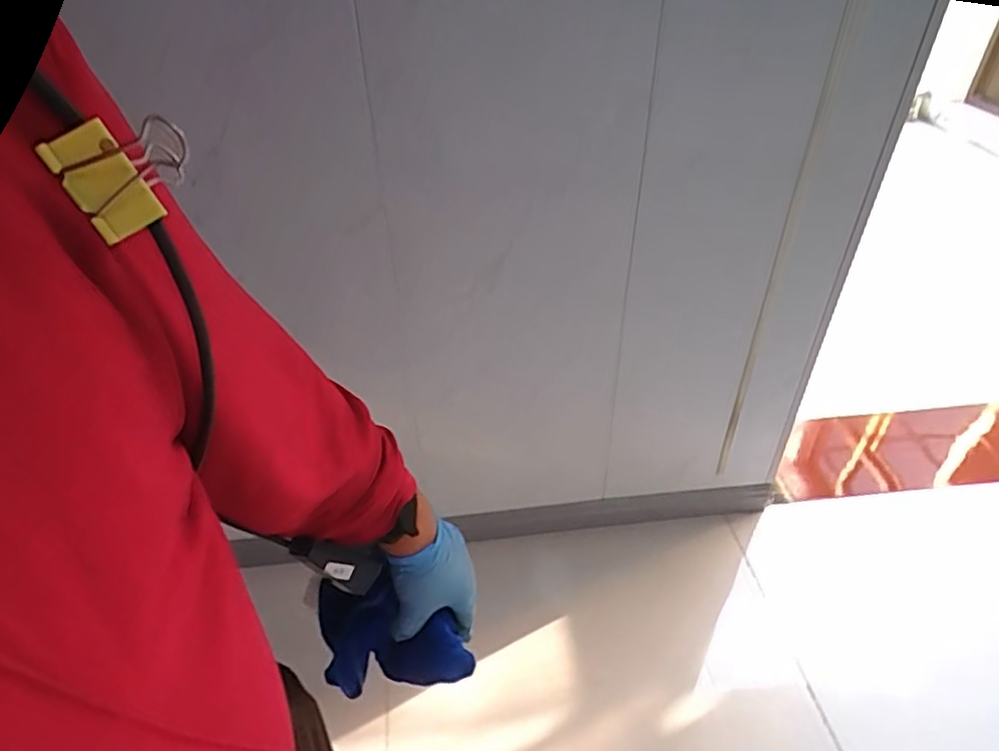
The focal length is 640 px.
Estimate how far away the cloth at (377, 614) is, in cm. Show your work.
Endpoints: (324, 670), (474, 669)
Real size: about 13.7 cm
Size in the image = sqrt((474 - 324)^2 + (670 - 669)^2) = 150 px
Depth = focal length * real size / size in the image = 640 * 13.7 / 150 = 58.5 cm
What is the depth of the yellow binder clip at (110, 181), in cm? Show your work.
Endpoints: (69, 197), (183, 133)
Real size: about 3.9 cm
Size in the image = sqrt((183 - 69)^2 + (197 - 133)^2) = 131 px
Depth = focal length * real size / size in the image = 640 * 3.9 / 131 = 19.1 cm
